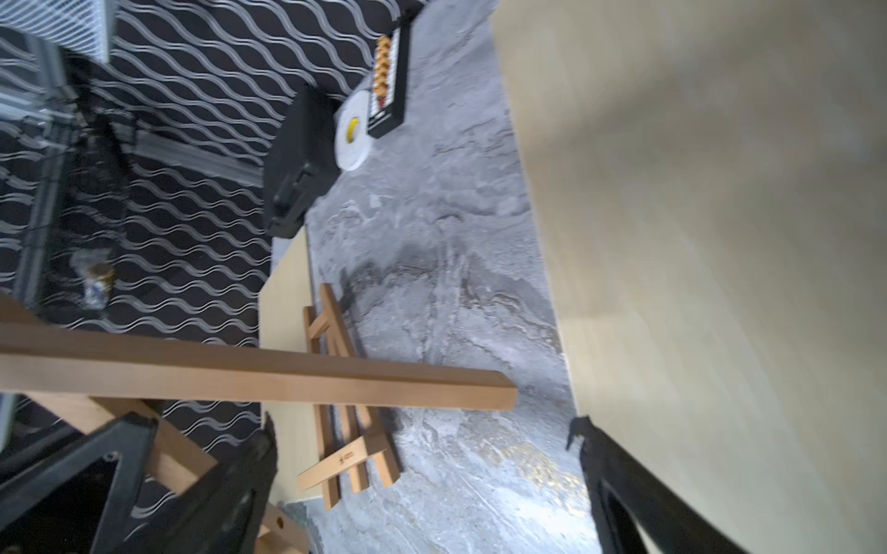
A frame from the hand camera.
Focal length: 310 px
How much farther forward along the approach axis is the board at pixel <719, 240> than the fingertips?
Close to 107 millimetres.
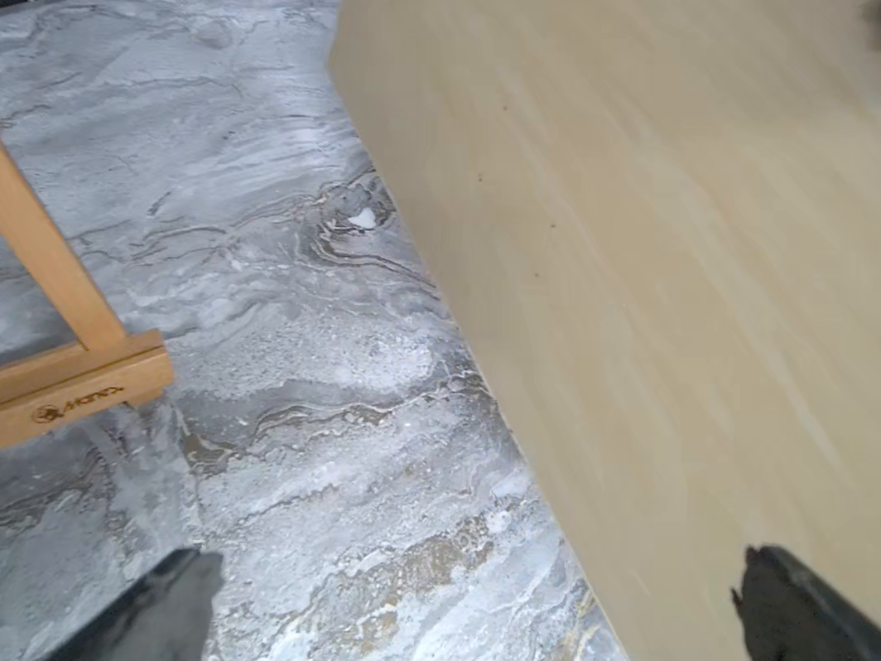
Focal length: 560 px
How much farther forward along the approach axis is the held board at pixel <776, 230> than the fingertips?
Close to 114 millimetres.
